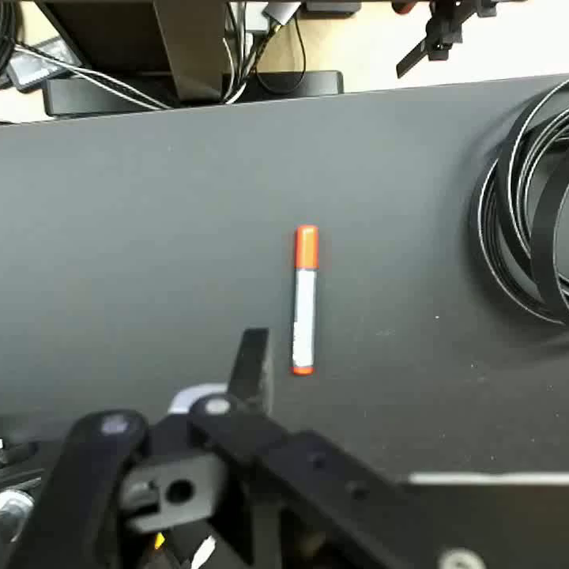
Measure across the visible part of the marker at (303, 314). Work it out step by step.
True size: about 13.0 cm
Endpoints: (302, 375), (306, 225)
Size in the image = sqrt((306 - 302)^2 + (375 - 225)^2) = 150 px
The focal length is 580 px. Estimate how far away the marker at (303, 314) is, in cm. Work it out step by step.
Depth = focal length * true size / size in the image = 580 * 13.0 / 150 = 50.3 cm
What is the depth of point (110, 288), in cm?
48.5
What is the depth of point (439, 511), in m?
0.08
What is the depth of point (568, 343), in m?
0.57
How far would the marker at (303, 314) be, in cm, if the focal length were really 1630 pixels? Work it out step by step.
Depth = focal length * true size / size in the image = 1630 * 13.0 / 150 = 141.3 cm
